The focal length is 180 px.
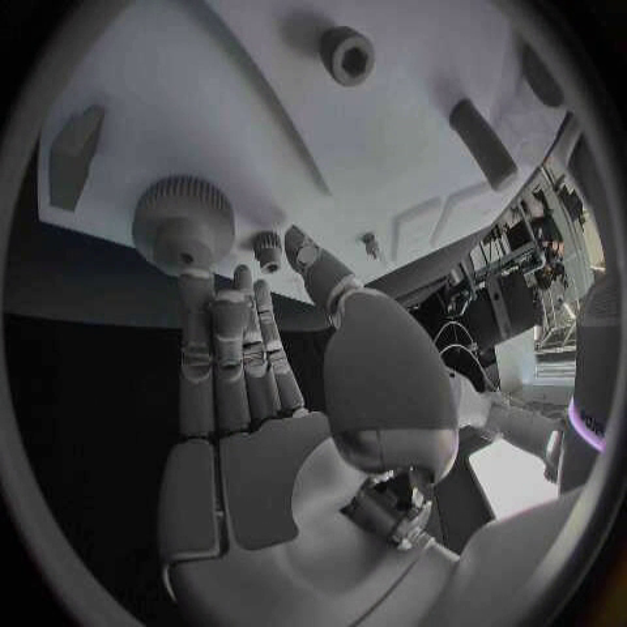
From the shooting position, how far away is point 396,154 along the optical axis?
74 mm

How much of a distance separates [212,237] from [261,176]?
0.037 meters

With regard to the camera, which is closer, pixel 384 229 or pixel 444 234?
pixel 384 229

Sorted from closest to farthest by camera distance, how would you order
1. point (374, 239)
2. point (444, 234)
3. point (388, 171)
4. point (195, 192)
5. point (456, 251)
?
point (195, 192) → point (388, 171) → point (374, 239) → point (444, 234) → point (456, 251)

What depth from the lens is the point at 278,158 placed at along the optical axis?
2.95 inches

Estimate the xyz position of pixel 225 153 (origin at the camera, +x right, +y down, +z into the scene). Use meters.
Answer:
(-0.038, -0.058, 0.062)

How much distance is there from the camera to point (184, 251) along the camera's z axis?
0.077 metres

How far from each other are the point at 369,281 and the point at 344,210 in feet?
0.699

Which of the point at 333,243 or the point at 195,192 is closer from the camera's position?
the point at 195,192

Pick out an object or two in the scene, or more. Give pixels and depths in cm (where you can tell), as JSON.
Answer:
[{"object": "bar", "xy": [480, 141]}, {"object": "small gear", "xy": [268, 246], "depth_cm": 11.9}, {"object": "large grey gear", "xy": [183, 222], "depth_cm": 6.8}]

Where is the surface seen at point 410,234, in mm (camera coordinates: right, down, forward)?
(117, -72, 174)

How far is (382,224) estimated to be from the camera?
0.505 ft

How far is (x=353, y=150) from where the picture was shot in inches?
2.68

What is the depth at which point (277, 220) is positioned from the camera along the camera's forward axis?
11.5 centimetres

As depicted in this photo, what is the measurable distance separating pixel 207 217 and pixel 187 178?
0.019 m

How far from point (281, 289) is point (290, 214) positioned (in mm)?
117

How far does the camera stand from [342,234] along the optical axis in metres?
0.154

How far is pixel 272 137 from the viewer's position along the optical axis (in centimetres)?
6.4
